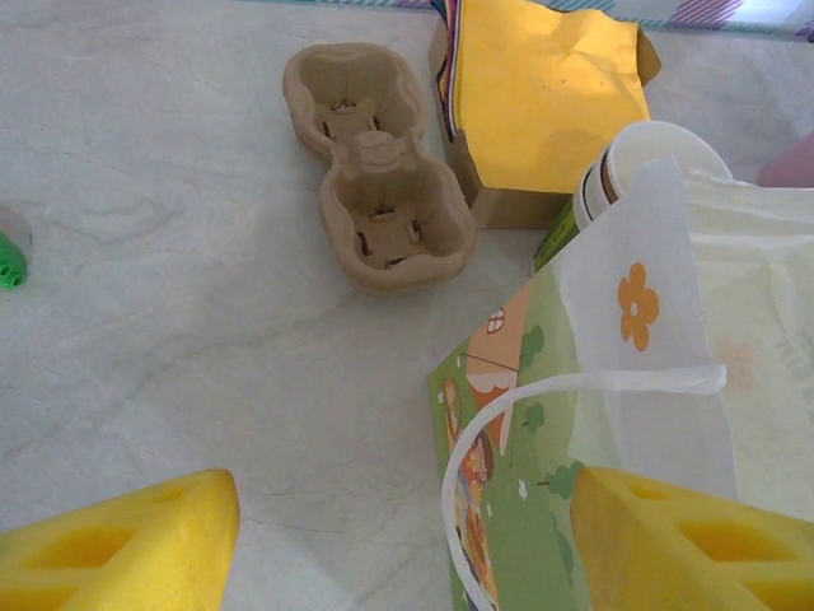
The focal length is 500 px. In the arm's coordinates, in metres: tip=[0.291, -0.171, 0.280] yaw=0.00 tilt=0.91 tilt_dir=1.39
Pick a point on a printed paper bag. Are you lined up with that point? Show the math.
Printed paper bag: at (614, 304)
Where the gripper would land if it went straight down: (313, 525)
Error right in the image ≈ 0.077 m
Error up in the image ≈ 0.061 m
Image right, in the arm's axes = (cos(yaw), sin(yaw)) = (cos(0.00), sin(0.00)) = (1.000, 0.000)
Image up, in the arm's axes = (-sin(yaw), cos(yaw)) = (0.000, 1.000)
Move = error right · image right + error up · image up = 0.077 · (1.000, 0.000) + 0.061 · (0.000, 1.000) = (0.077, 0.061) m
Target = tip + move = (0.291, -0.171) + (0.077, 0.061) = (0.368, -0.110) m
Length of the move = √(0.077² + 0.061²) = 0.098 m
Lined up (within 0.02 m)? 0.098 ≥ 0.02, so no
